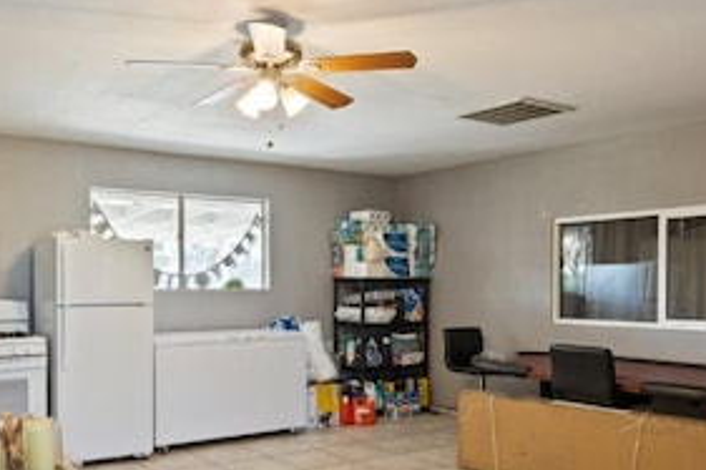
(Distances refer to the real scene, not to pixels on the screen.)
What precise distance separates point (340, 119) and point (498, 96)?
1.08m

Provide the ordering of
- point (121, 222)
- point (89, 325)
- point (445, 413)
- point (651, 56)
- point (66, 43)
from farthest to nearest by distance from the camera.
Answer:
1. point (445, 413)
2. point (121, 222)
3. point (89, 325)
4. point (651, 56)
5. point (66, 43)

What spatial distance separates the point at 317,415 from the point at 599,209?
298cm

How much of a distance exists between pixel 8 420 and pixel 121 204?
162 inches

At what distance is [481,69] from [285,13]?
135 centimetres

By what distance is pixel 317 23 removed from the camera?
330 centimetres

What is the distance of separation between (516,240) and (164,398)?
348 cm

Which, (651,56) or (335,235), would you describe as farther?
(335,235)

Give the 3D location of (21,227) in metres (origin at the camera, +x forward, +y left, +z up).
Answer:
(5.29, 2.66, 0.06)

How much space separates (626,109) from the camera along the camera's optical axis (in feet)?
16.9

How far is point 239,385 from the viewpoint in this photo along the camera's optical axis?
5.70 metres

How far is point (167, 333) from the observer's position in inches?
236

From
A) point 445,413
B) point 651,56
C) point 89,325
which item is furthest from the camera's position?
point 445,413

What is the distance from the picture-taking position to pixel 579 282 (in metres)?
6.25

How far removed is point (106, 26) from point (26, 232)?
2.73 metres

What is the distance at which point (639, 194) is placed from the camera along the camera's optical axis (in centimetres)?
591

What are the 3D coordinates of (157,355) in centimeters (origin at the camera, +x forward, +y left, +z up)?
(525, 155, -95)

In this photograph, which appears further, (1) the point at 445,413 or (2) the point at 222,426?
(1) the point at 445,413

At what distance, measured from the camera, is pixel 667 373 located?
507cm

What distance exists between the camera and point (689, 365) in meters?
5.42

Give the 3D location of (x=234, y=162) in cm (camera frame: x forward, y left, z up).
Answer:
(659, 115, 67)

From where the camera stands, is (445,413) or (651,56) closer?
(651,56)

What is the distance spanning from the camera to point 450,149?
636cm
